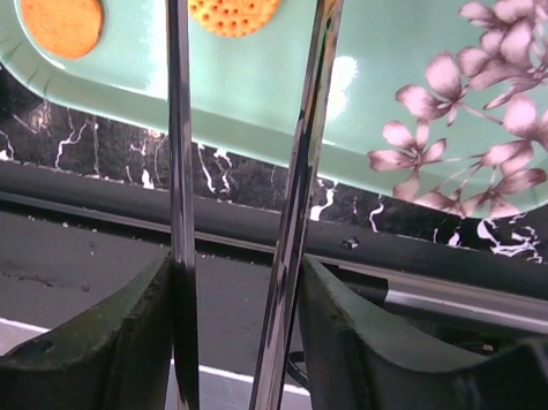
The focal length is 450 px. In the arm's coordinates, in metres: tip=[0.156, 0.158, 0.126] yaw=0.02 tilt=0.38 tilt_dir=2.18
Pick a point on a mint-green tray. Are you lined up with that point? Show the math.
Mint-green tray: at (467, 14)
Where the gripper would land: (285, 132)
Gap right in the picture ≈ 0.077 m
Gap up in the picture ≈ 0.062 m
Picture right, in the arm's axes = (cos(yaw), sin(yaw)) = (cos(0.02), sin(0.02)) = (1.000, 0.020)
Picture up, in the arm's axes = (-sin(yaw), cos(yaw)) = (-0.020, 1.000)
Move = gap right × picture right + gap up × picture up = 0.077 × (1.000, 0.020) + 0.062 × (-0.020, 1.000) = (0.076, 0.064) m
Goal = tip + move = (0.156, 0.158) + (0.076, 0.064) = (0.232, 0.222) m
Distance to move = √(0.076² + 0.064²) = 0.099 m
Lined up (within 0.02 m)? 0.099 ≥ 0.02, so no
